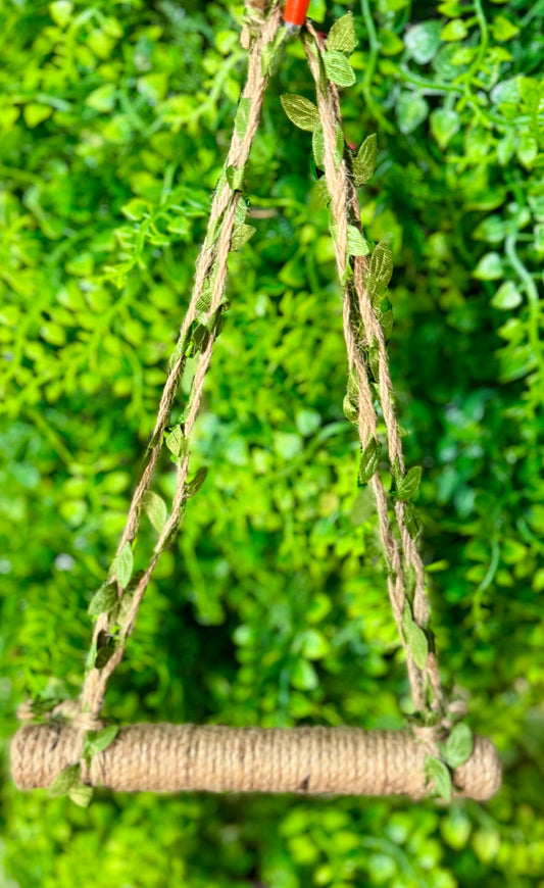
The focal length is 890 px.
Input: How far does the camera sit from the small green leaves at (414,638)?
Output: 37.5 cm
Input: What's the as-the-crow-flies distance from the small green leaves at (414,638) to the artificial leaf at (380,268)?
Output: 15.4 cm
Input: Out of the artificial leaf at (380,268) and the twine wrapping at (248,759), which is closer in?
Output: The artificial leaf
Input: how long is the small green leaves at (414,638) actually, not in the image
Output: 2.9 cm
